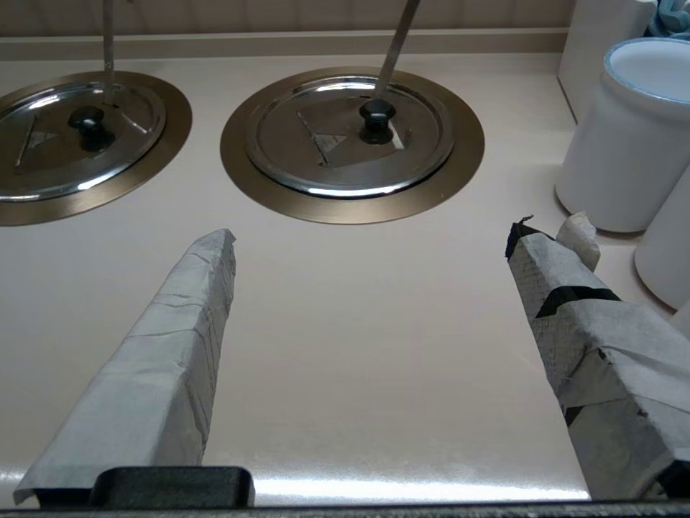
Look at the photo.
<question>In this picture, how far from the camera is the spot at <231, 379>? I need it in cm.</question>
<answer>About 33.4 centimetres</answer>
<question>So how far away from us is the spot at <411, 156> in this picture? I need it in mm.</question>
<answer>About 488 millimetres</answer>
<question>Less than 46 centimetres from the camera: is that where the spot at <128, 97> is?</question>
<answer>No</answer>
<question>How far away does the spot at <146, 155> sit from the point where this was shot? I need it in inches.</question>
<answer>About 20.2 inches</answer>
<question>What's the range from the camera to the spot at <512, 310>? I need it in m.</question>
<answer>About 0.364 metres</answer>
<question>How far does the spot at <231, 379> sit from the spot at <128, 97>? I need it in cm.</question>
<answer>About 43.6 centimetres</answer>
